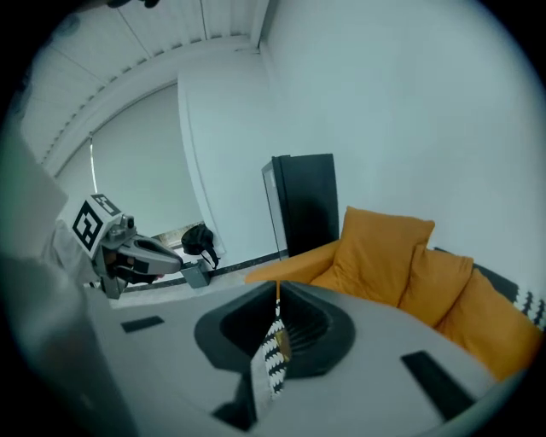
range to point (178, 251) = 125.2 centimeters.
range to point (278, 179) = 67.4 centimeters.
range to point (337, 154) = 68.2 centimeters.
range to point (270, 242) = 138.4 centimeters.
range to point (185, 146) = 100.7 centimeters.
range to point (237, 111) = 101.6 centimeters.
